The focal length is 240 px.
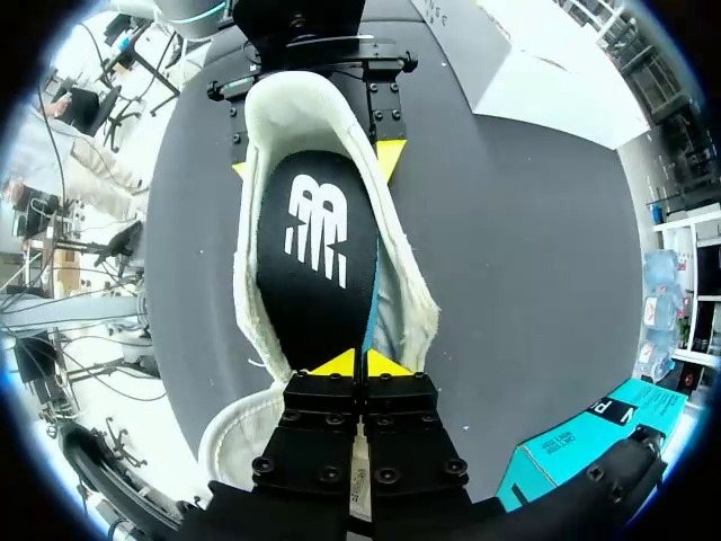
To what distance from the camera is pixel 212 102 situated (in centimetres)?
20.7

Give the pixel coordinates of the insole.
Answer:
[319, 247]

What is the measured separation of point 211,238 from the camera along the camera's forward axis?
0.643ft

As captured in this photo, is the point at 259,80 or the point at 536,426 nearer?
the point at 259,80

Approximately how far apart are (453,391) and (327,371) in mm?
147

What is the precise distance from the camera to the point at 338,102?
8.9cm

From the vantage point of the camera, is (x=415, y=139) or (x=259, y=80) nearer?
(x=259, y=80)

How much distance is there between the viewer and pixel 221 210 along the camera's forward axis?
19.7 cm

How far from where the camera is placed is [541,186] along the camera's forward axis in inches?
7.21

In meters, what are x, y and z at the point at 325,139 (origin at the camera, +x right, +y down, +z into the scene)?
(-0.019, -0.064, 0.108)

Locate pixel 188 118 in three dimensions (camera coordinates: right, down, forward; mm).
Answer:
(-233, -197, 209)

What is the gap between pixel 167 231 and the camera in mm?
200

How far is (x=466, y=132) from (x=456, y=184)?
6.1cm

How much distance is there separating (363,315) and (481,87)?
225 mm

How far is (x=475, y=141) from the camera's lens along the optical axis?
0.19 m

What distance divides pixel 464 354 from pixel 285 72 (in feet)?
0.74

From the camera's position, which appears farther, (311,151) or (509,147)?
(509,147)

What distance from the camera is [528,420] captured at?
173 mm
